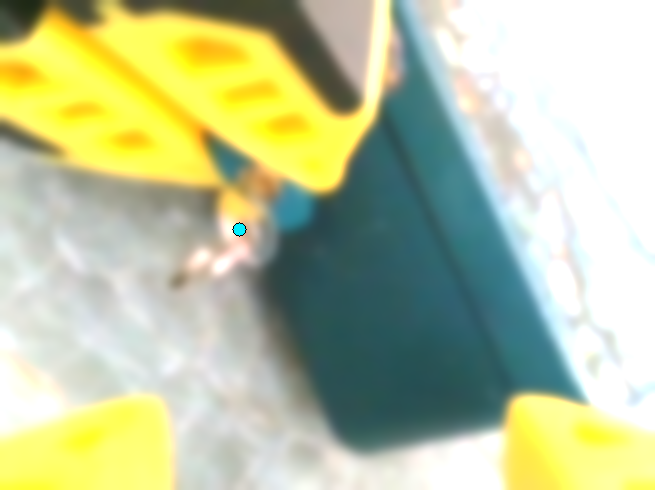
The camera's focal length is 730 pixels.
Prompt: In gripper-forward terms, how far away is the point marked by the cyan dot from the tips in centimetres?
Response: 4.9 cm

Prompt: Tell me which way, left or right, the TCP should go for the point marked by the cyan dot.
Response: left

